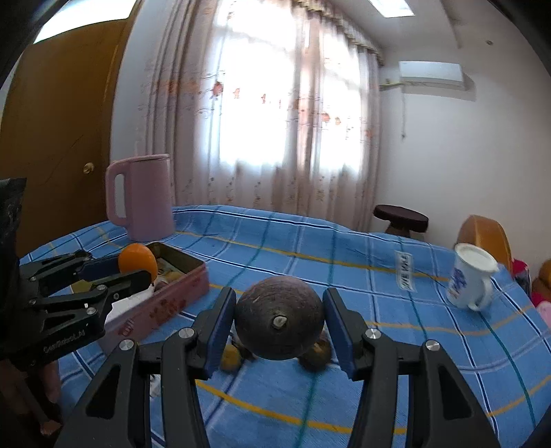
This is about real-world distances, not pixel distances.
How far are the spot at (389, 353) and the spot at (143, 284) from each other? -> 17.1 cm
How far is the spot at (389, 353) from me, looking through this camera? -> 6.2 cm
Is the spot at (144, 320) more distant from the camera than 10 cm? Reply YES or NO. -> YES
Can you tell how far the spot at (143, 284) is from the camera? -> 14.3 cm
camera-to-spot at (392, 126) minus camera-to-spot at (453, 165)? -> 41.8 cm
